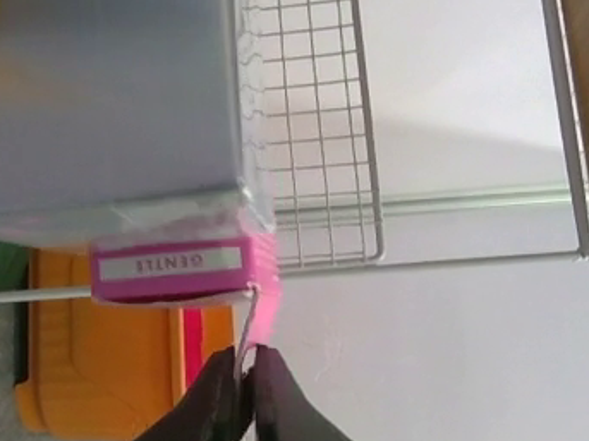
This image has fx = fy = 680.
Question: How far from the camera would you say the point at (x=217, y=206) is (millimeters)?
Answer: 87

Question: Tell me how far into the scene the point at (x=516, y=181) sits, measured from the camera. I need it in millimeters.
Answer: 1065

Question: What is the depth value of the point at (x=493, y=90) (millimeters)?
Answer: 720

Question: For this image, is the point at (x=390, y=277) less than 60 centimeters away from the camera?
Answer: No

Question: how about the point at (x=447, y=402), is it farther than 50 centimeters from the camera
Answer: Yes

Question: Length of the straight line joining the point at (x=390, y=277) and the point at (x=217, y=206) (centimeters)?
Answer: 101.9

